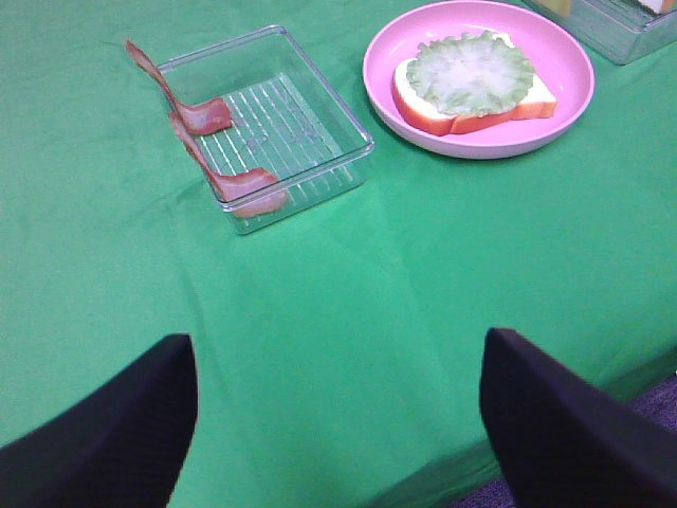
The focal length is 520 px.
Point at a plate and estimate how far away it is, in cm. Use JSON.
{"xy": [557, 57], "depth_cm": 51.4}
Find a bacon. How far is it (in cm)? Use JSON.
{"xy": [203, 119], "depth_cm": 50.3}
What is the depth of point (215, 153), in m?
0.484
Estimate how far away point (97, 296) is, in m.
0.402
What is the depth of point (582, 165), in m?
0.457
